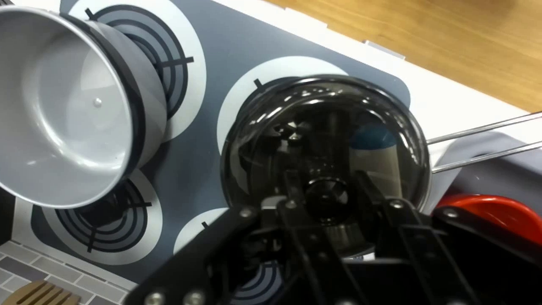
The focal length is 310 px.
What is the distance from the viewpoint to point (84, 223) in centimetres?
29.0

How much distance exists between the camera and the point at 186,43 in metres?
0.22

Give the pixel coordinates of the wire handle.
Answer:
[487,158]

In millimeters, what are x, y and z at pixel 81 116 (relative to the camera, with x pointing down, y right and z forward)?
(-30, -153, 251)

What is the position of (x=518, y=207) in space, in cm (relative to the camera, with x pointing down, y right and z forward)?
(4.1, 18.7, 23.5)

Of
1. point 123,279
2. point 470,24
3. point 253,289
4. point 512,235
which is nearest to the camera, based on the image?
point 512,235

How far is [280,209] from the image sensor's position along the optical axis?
0.408ft

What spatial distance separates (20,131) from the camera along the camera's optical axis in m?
0.24

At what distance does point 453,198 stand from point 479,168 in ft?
0.12

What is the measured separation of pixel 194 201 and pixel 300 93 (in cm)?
15.0

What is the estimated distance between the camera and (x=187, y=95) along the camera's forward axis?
0.23 m

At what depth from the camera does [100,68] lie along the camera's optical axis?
9.33 inches

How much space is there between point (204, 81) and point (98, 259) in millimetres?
211

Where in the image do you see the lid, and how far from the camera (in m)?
(322,127), 0.159 m

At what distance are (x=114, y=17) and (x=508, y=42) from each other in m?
0.74

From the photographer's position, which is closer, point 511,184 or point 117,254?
point 511,184

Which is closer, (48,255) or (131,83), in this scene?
(131,83)

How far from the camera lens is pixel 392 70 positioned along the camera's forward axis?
20.4cm

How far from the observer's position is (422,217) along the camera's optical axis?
123 millimetres
